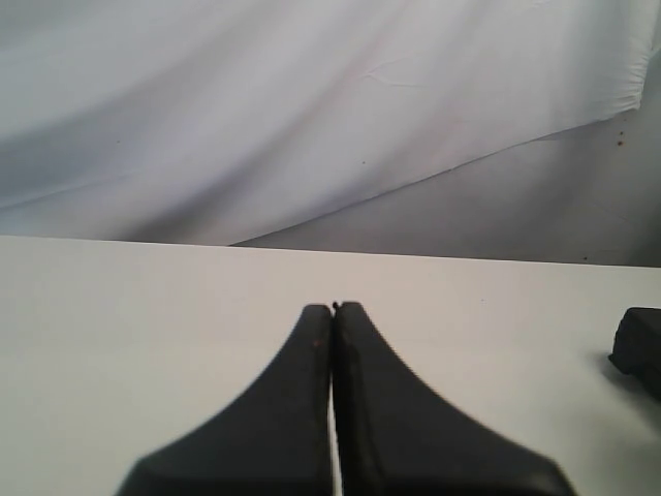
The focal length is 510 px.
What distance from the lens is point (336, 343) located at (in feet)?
0.32

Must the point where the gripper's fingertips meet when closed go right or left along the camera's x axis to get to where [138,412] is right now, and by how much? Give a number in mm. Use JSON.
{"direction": "left", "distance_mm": 157}

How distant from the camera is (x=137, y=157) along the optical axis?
792mm

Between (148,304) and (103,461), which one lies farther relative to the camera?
(148,304)

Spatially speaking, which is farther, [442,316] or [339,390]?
[442,316]

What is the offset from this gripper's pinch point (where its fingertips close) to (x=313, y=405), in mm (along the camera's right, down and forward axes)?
(-4, -6, -47)

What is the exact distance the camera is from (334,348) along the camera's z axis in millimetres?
98

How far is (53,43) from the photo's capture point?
0.71 m

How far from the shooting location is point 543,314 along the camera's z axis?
62.7 centimetres

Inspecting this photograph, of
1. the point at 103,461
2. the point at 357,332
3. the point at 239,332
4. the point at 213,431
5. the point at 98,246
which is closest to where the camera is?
the point at 213,431

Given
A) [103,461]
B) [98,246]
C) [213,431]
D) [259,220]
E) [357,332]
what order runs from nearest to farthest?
[213,431], [357,332], [103,461], [98,246], [259,220]

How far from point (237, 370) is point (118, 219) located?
1.528ft

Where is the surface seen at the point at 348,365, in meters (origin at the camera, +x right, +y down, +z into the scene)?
(0.003, 0.025, 0.090)

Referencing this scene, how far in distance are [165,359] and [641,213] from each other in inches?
35.90

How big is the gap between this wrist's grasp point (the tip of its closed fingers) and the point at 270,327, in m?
0.45

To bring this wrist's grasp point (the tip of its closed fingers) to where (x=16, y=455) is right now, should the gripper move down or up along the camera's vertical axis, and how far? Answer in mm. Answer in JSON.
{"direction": "down", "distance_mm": 135}

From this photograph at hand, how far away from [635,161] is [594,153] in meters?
0.08

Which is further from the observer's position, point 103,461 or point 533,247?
point 533,247

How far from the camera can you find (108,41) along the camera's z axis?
717 mm

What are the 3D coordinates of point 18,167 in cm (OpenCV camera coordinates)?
(-46.8, -8.6, 77.4)

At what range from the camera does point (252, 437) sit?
6.3 cm

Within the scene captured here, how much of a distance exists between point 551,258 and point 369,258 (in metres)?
0.47

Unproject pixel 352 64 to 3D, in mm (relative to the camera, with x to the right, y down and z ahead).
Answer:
(37, -246, 780)

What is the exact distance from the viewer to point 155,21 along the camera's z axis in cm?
71.4

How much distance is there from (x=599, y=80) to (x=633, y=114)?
0.323 ft

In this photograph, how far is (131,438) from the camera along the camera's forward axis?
394 mm

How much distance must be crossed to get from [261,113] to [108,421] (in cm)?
50.8
